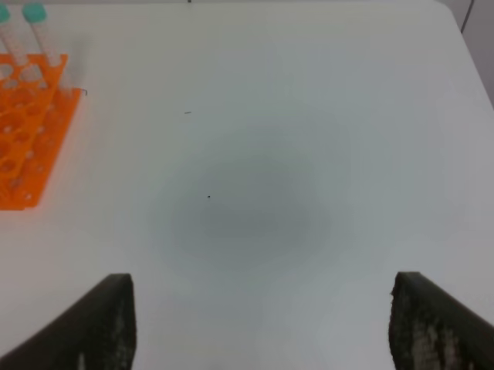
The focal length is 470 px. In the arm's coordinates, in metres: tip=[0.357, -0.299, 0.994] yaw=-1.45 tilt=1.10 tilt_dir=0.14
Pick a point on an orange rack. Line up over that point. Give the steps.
Orange rack: pixel (36, 112)
Going straight down, the gripper lands: below the image
Gap right in the image ≈ -0.208 m
Gap up in the image ≈ 0.309 m
Image right, in the arm's axes = (cos(yaw), sin(yaw)) = (cos(-1.45), sin(-1.45)) = (0.121, -0.993)
Image up, in the arm's axes = (-sin(yaw), cos(yaw)) = (0.993, 0.121)
Move = gap right × image right + gap up × image up = -0.208 × (0.121, -0.993) + 0.309 × (0.993, 0.121) = (0.282, 0.244) m
New position = tip + move = (0.357, -0.299) + (0.282, 0.244) = (0.639, -0.055) m
Distance to move = √(0.282² + 0.244²) = 0.373 m
Lined up already (within 0.02 m)? 0.373 ≥ 0.02, so no
